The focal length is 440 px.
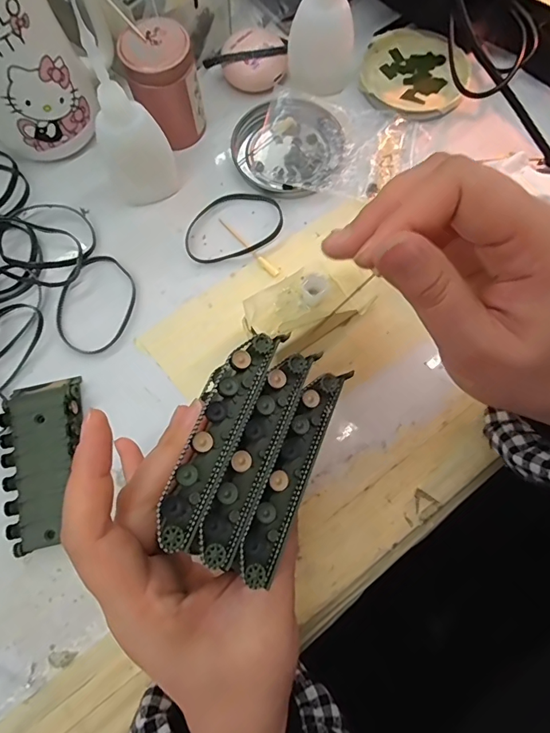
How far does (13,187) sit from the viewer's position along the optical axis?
1.041ft

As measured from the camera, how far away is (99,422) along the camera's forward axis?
0.532 ft

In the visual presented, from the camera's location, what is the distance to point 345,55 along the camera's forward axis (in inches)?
12.48

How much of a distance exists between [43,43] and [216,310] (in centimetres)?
18.4

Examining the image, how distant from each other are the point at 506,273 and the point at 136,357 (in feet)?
0.703

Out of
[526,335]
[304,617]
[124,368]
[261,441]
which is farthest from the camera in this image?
[124,368]

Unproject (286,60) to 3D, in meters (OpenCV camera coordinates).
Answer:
(0.008, -0.223, 0.323)

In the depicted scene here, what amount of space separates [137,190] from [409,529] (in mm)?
275

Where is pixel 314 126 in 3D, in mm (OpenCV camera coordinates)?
(29, -176, 325)

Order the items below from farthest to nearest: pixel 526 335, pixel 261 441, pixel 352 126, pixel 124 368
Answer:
pixel 352 126, pixel 124 368, pixel 261 441, pixel 526 335

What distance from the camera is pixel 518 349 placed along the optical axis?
0.161 m

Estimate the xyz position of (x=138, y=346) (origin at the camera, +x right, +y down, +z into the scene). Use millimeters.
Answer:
(-88, -13, 286)

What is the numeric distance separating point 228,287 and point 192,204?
0.072 metres

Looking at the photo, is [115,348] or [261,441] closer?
[261,441]

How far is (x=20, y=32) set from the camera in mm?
244

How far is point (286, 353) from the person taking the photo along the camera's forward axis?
0.835ft

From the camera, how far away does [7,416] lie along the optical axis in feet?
0.856

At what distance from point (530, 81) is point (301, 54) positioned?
0.572 ft

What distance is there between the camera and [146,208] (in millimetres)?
317

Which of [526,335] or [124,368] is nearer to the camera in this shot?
[526,335]

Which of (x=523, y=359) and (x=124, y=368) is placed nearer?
(x=523, y=359)

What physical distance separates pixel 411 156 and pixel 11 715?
0.416 metres

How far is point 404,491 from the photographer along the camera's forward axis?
0.851 ft
